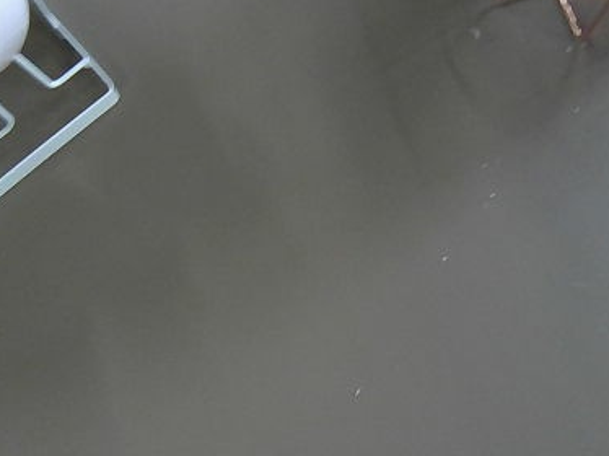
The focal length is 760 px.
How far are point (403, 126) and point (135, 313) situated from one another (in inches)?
7.64

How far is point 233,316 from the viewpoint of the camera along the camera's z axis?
0.440 m

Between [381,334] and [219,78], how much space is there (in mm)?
186

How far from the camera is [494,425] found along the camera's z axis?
0.421 meters

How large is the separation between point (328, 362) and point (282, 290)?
0.162ft

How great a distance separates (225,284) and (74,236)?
0.306ft

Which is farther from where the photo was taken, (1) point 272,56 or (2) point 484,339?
(1) point 272,56

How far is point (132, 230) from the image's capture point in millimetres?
454

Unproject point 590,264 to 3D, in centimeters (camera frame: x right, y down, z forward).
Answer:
(17.0, 2.2, 44.1)

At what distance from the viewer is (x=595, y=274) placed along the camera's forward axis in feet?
1.441

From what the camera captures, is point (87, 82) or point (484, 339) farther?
point (87, 82)

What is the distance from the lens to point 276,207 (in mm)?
455

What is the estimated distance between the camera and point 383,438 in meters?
0.421

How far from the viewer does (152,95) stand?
473 millimetres

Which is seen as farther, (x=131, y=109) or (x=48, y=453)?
(x=131, y=109)

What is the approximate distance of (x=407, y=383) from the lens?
428 mm

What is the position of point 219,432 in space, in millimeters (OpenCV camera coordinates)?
(-47, 114, 426)

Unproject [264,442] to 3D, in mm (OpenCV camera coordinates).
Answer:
(-22, 119, 424)

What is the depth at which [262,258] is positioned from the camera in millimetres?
448

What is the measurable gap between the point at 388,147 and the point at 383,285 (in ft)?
0.281

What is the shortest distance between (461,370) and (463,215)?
0.301 ft
